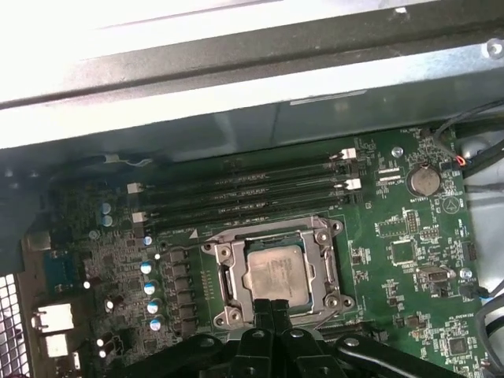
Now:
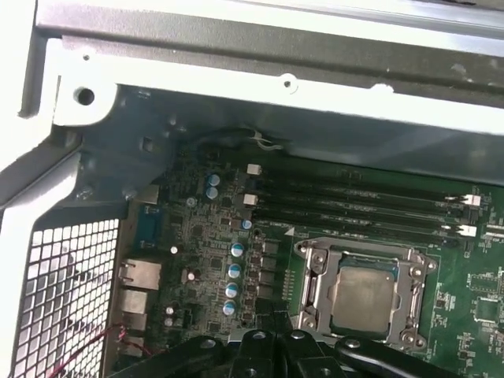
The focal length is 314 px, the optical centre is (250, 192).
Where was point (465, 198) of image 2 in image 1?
[342, 153]
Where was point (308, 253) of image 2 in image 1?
[214, 250]
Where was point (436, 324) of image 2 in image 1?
[359, 280]
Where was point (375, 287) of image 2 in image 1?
[286, 264]
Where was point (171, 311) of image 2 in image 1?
[101, 343]
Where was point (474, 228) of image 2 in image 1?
[357, 180]
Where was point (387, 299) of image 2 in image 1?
[300, 271]
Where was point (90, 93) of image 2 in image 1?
out of view
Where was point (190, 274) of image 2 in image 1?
[109, 303]
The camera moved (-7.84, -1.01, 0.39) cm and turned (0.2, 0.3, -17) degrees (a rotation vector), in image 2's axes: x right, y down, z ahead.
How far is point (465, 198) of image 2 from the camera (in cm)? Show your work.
In image 1: (342, 153)
Lens distortion: small
Corrected for the turn = (342, 153) rotated by (-0.2, -0.3, 17) degrees = (347, 182)
Shift in x = 347 - 465 = -118 px
Pixels from centre = 347 - 250 = 97 px
Depth = (focal length · move right - pixels from centre · move ahead) / shift = (314 · (-7.84) - 97 · 0.39) / (-118) = (-2461.76 - 37.83) / (-118) = -2499.59 / (-118) = 21.2 cm
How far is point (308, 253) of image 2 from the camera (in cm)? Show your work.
In image 1: (214, 250)
Lens distortion: small
Corrected for the turn = (214, 250) rotated by (-0.2, -0.3, 17) degrees = (197, 238)
Shift in x = 197 - 308 = -111 px
Pixels from centre = 197 - 250 = -53 px
Depth = (focal length · move right - pixels from centre · move ahead) / shift = (314 · (-7.84) - (-53) · 0.39) / (-111) = (-2461.76 - (-20.67)) / (-111) = -2441.09 / (-111) = 22.0 cm
